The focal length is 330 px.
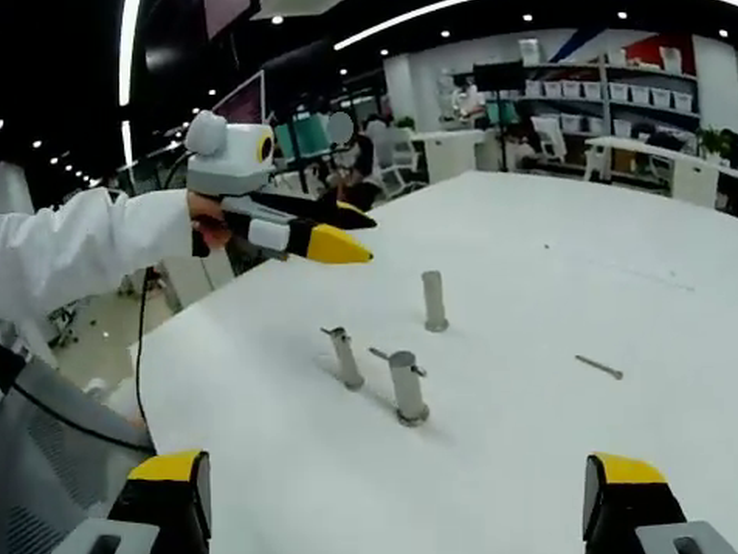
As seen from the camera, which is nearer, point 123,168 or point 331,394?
point 331,394

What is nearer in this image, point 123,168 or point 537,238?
point 537,238

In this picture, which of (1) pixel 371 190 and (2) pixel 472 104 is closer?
(1) pixel 371 190

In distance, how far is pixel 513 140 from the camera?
3898mm

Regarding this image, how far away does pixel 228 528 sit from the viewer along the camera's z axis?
0.583ft

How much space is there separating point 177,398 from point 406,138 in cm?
381.0

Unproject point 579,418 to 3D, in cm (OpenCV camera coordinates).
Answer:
(16.8, 10.8, 20.6)

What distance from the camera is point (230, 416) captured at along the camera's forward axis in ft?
0.95

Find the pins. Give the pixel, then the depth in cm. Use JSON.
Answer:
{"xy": [406, 384], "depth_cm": 22.7}

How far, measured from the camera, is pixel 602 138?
8.052 feet

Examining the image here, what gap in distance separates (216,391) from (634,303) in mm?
512

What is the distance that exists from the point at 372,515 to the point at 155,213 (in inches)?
11.88

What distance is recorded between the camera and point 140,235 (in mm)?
242

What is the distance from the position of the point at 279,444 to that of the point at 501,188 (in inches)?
33.92

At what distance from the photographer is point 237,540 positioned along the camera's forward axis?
168mm

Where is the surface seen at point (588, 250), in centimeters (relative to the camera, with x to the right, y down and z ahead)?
(35.4, -5.2, 45.1)

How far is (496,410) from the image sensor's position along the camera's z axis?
9.34 inches

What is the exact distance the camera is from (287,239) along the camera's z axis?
248 mm
